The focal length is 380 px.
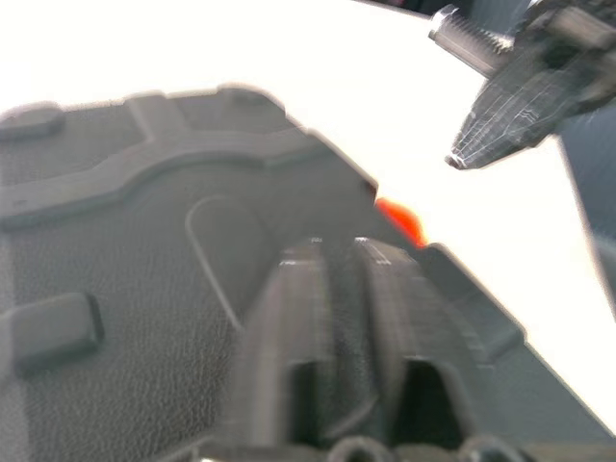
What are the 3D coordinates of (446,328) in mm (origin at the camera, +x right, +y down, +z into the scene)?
(25, 17, 68)

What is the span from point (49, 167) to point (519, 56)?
19.3 cm

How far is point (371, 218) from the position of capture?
0.17 meters

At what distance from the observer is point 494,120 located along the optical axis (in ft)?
0.47

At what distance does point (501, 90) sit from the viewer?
5.82 inches

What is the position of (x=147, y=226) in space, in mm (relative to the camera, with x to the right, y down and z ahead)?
(-56, -2, 135)

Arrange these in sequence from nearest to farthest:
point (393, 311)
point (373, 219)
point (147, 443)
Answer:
point (393, 311) → point (147, 443) → point (373, 219)

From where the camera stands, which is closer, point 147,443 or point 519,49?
point 147,443

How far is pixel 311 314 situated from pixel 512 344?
0.315ft

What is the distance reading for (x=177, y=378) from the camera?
0.10 m

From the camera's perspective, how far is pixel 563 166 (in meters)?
0.34

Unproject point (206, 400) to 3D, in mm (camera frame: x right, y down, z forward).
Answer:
(-26, 44, 100)

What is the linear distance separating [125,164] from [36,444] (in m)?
0.11

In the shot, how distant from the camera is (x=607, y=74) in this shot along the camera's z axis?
14.4 centimetres

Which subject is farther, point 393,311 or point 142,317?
point 142,317

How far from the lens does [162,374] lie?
102mm

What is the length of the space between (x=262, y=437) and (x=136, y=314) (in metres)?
0.06

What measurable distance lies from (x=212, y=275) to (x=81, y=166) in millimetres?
79

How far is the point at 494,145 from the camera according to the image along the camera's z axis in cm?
13.8

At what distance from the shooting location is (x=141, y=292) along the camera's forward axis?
0.12 metres

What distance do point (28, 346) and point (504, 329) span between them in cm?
14.8

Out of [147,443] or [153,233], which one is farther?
[153,233]

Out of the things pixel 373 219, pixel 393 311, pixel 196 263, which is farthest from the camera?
pixel 373 219
